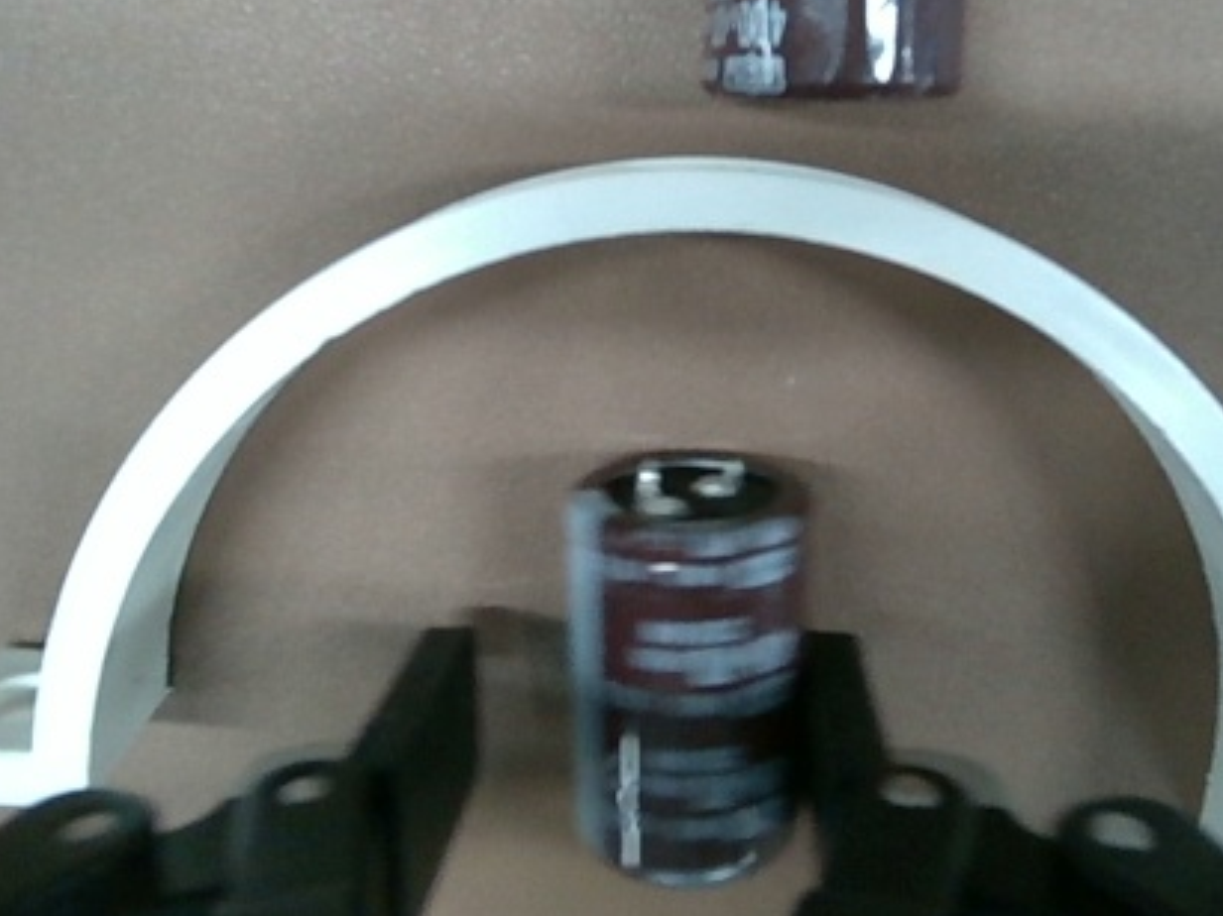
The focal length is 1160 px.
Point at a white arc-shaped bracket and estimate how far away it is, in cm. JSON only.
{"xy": [730, 203], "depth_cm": 12.6}
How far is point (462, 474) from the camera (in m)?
0.158
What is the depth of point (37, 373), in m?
0.155
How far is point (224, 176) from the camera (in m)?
0.150
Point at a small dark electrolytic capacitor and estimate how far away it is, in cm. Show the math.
Position in the image: (688, 658)
Edge pixels: (687, 453), (687, 884)
Size in pixels = 884 - 453 = 431 px
Real size ~ 5.2 cm
Distance from the camera = focal length * real size / size in pixels = 1160 * 5.2 / 431 = 14.0 cm
